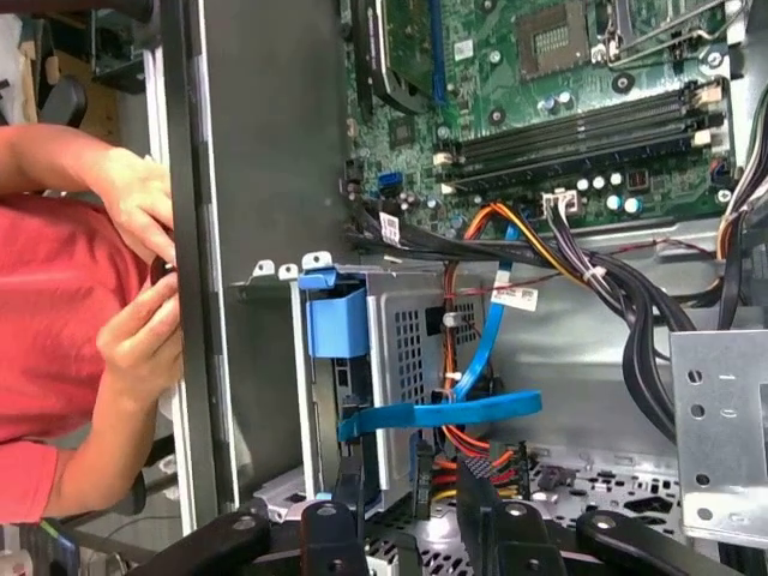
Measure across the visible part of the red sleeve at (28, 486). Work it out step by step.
True size: about 9.8 cm
Edges: (28, 442), (28, 522)
Apparent size = 522 - 442 = 80 px
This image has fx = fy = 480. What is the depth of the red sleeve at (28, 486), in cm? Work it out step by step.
Distance = focal length * true size / apparent size = 480 * 9.8 / 80 = 58.8 cm
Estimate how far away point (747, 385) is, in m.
0.131
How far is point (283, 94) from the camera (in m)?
0.309
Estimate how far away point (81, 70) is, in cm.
141.8
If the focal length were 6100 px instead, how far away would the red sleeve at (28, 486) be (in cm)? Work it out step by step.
Distance = focal length * true size / apparent size = 6100 * 9.8 / 80 = 747.3 cm
